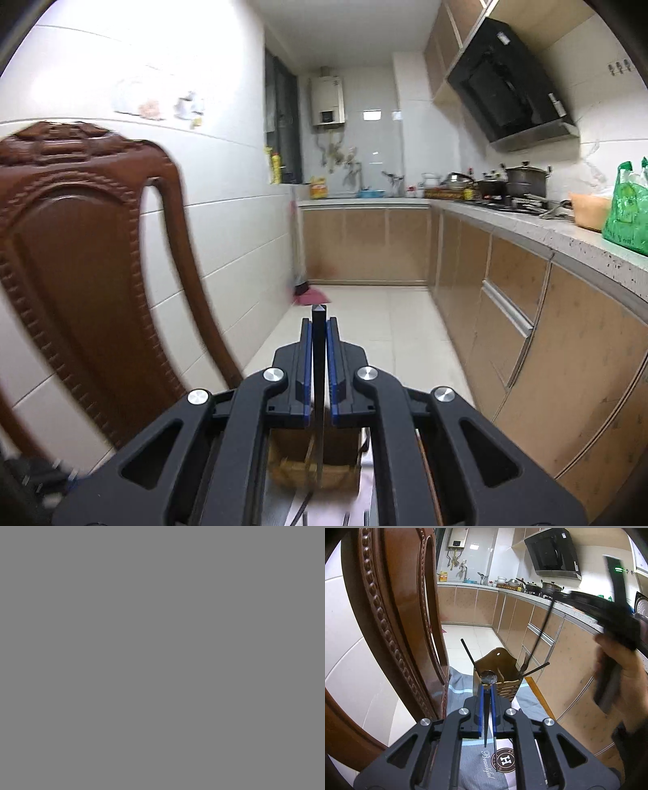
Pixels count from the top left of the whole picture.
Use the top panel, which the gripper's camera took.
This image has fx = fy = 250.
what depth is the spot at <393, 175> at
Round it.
The depth is 2.1 metres.

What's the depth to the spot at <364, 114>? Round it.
It's about 2.3 metres away.

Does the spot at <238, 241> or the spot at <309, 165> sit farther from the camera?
the spot at <309, 165>

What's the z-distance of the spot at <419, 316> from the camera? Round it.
I'd say 1.7 metres.

